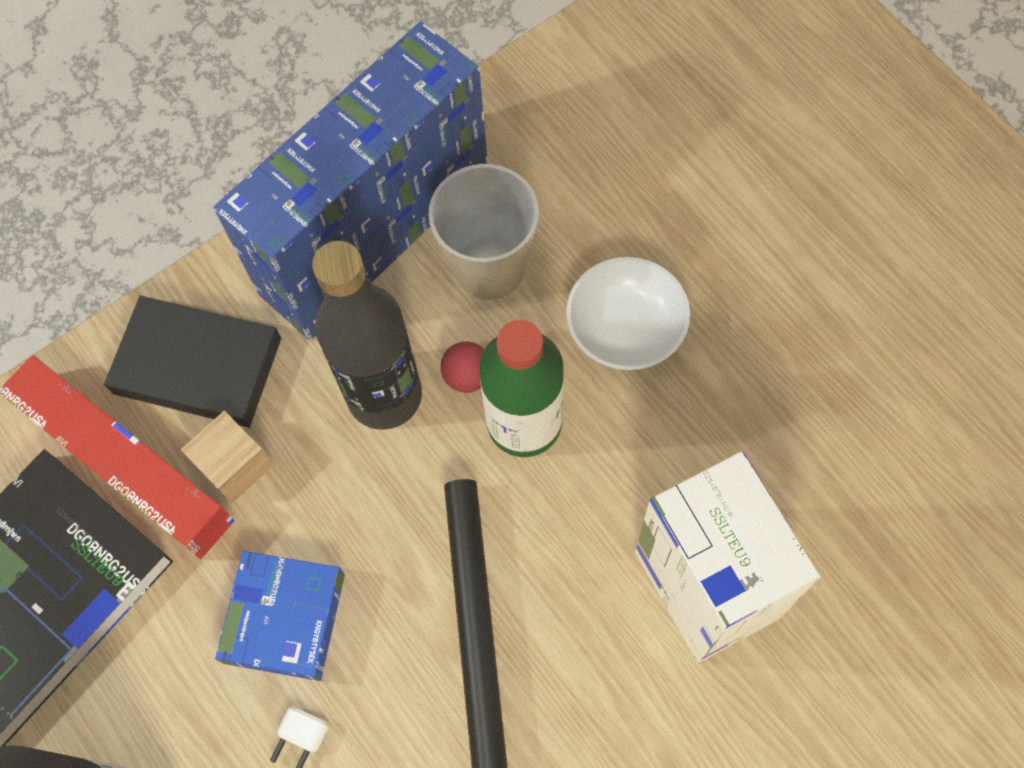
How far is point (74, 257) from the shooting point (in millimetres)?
1713

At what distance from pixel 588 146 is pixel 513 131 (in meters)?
0.07

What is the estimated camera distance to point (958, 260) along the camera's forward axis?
3.297 ft

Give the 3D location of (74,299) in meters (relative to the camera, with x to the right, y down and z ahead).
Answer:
(-0.592, -0.114, 1.691)

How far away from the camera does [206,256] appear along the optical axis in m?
1.03

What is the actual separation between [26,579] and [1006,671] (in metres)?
0.71

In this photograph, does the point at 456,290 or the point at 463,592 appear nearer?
the point at 463,592

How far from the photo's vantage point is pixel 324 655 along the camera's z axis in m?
0.90

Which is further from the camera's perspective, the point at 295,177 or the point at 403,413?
the point at 403,413

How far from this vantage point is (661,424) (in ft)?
3.16

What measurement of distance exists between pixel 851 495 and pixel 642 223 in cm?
27.5

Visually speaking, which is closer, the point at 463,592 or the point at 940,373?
the point at 463,592

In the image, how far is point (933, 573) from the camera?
917 mm

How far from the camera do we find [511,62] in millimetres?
1084

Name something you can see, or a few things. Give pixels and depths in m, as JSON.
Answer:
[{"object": "bottle", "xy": [522, 389], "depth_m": 0.840}]

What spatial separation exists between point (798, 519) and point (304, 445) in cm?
38.0

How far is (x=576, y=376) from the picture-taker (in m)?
0.98

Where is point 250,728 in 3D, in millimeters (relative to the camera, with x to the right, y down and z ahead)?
(-187, 246, 892)
